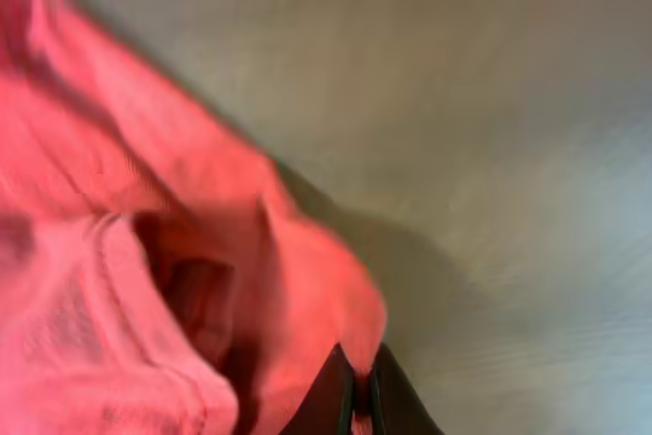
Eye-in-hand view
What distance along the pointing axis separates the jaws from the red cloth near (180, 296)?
1.7 centimeters
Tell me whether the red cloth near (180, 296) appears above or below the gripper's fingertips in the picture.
above
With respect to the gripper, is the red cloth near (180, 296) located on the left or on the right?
left
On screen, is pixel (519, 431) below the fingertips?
yes
